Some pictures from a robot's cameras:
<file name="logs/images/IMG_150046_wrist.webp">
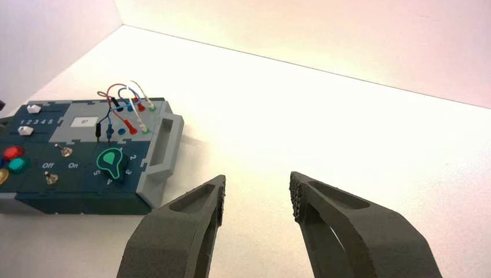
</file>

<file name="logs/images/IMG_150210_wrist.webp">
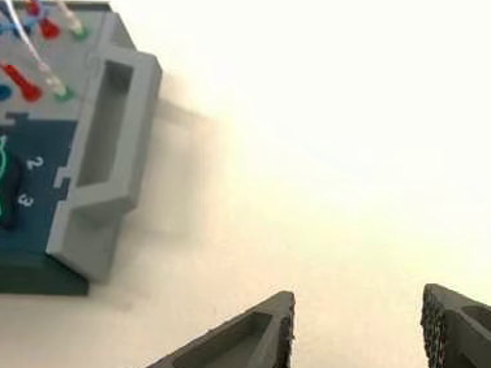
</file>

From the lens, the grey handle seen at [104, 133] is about 0.424 meters away.
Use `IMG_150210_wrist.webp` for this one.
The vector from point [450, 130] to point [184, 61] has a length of 0.254 meters.
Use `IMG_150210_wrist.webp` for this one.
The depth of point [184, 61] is 0.537 meters.
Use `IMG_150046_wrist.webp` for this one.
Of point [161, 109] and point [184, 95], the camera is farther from point [184, 95].
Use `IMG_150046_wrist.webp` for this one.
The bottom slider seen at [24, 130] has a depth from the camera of 0.457 meters.
